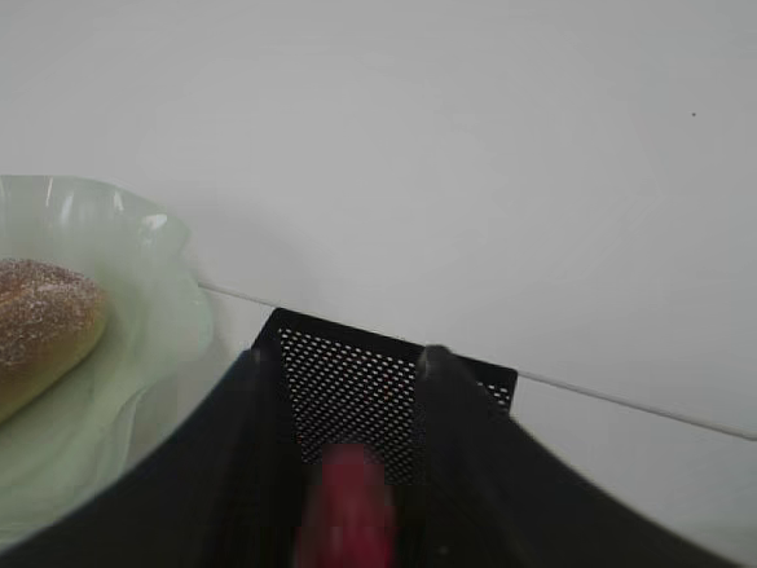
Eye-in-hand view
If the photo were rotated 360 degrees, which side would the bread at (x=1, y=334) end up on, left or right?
Left
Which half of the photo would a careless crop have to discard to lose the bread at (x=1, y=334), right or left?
Left
